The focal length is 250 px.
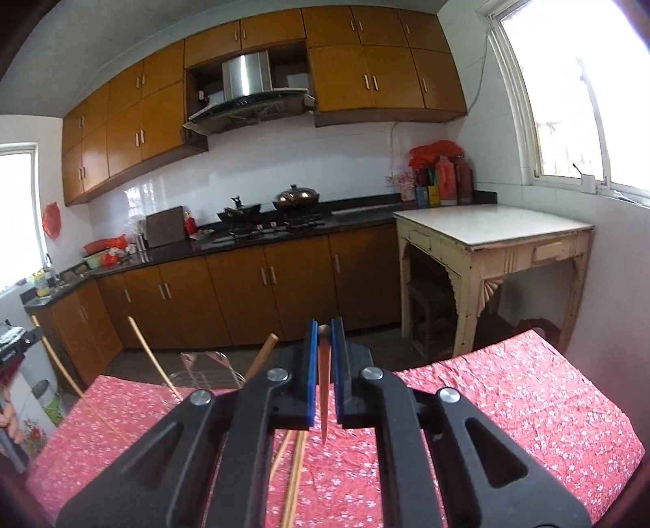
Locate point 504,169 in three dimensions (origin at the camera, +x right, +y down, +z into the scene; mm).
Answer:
(1143, -606, 1192)

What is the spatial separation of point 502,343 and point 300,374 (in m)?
0.589

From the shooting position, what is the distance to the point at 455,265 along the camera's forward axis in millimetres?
726

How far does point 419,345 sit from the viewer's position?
1304 millimetres

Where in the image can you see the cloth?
(528, 406)

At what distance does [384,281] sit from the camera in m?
1.502

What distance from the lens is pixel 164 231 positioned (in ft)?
5.872

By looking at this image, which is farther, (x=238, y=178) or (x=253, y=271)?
(x=238, y=178)

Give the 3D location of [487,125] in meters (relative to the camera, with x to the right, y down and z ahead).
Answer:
(1.092, -0.935, 1.214)

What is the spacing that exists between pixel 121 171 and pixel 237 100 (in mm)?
1075

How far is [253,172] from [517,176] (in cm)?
184.9

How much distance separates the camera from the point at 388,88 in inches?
51.50

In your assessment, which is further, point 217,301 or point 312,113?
point 312,113

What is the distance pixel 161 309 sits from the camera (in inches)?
58.09

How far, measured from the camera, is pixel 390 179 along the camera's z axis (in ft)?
6.057

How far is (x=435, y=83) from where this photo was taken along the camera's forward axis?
129.4cm

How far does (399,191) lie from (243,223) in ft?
3.973

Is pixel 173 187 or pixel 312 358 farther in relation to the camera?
pixel 173 187
